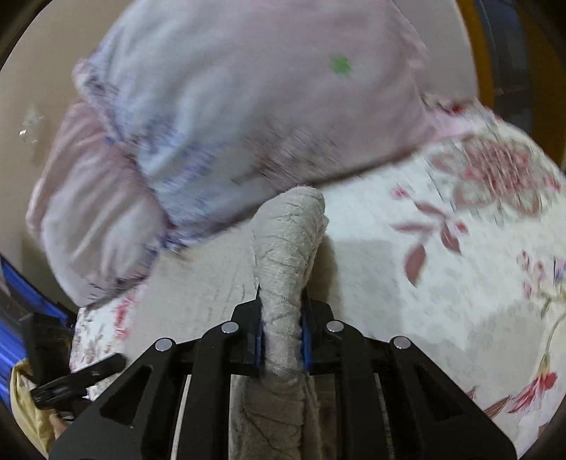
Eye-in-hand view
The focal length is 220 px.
Query: How much greater is the camera distance to the spot at column 439, row 125 than to the spot at column 229, row 69?
Result: Approximately 0.058m
Query: Taking depth into account, what's the distance between the spot at column 235, row 128 and the spot at column 227, row 220?
Result: Approximately 0.133m
Query: The spot at column 292, row 297 or the spot at column 235, row 128: which one is nearer the camera?
Result: The spot at column 292, row 297
Query: What distance is the spot at column 227, row 220 from the camera at?
Result: Approximately 0.296m
Query: Would the spot at column 265, row 308 be farther from the viewpoint than the spot at column 369, row 287?
Result: No
